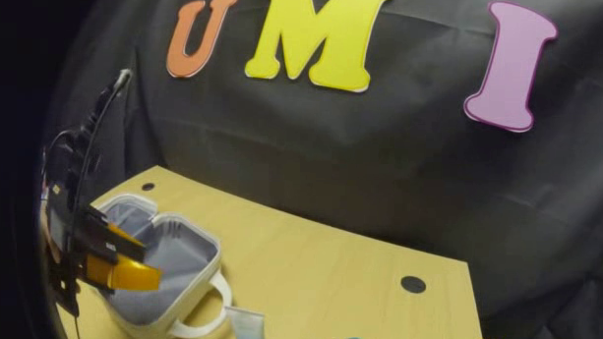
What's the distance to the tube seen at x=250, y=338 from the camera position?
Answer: 31.6 cm.
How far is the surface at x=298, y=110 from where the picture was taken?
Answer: 76.7 cm.
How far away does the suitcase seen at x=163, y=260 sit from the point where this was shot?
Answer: 55.2 cm.
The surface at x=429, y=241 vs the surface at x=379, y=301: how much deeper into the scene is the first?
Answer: 18.7 cm.
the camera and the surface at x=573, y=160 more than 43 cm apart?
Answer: Yes.
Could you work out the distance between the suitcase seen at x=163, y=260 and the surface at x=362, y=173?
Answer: 48.8 cm.
